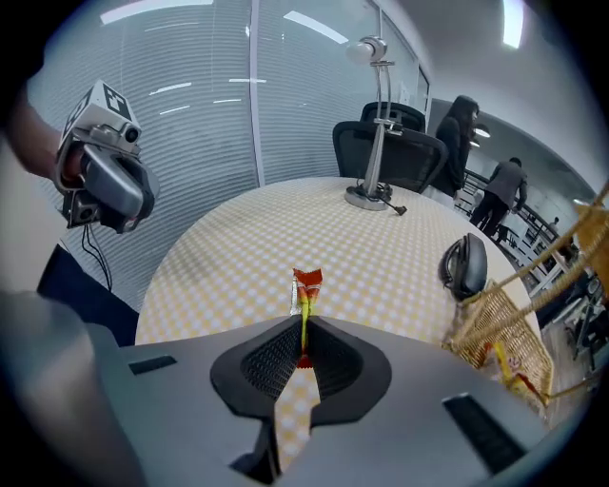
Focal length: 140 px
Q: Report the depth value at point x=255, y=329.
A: Depth: 8.4 centimeters.
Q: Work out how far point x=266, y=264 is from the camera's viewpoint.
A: It's about 23.8 centimeters away.
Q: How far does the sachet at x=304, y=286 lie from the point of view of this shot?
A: Close to 12.9 centimeters.
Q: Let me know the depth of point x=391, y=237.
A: Around 29.8 centimeters.
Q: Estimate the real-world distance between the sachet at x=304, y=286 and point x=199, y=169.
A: It comes to 71.2 centimeters.
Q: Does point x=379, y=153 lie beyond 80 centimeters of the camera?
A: No.
